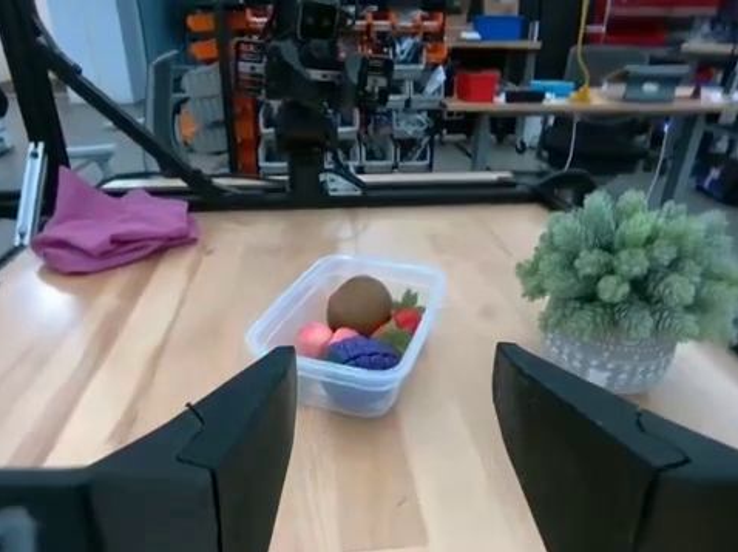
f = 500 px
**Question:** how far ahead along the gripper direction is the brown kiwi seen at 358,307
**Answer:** About 28.6 cm.

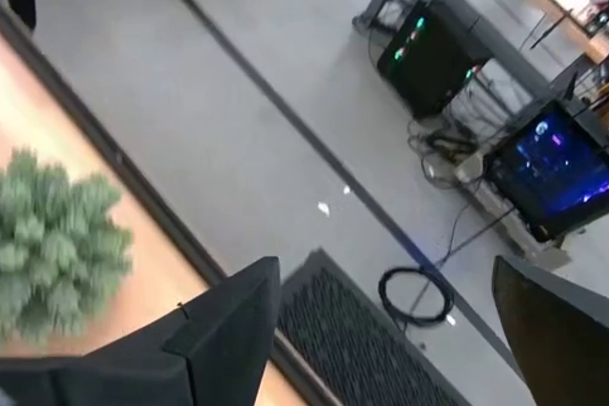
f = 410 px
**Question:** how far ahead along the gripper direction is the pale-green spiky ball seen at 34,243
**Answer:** About 16.3 cm.

